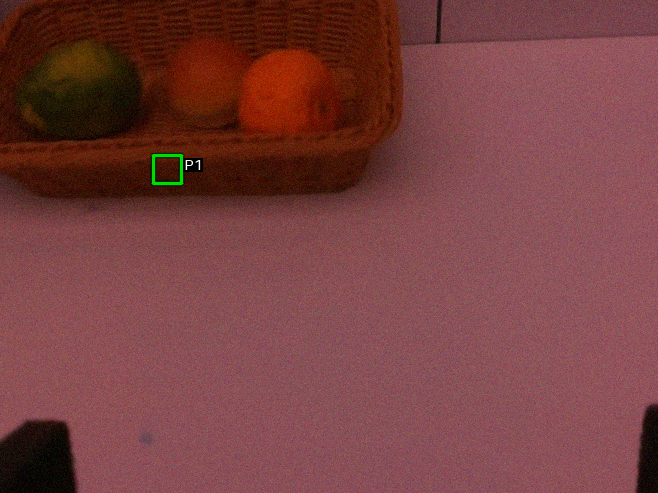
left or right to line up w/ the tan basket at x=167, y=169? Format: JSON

{"estimate": "left"}

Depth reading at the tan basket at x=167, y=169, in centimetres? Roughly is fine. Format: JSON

{"estimate_cm": 54}

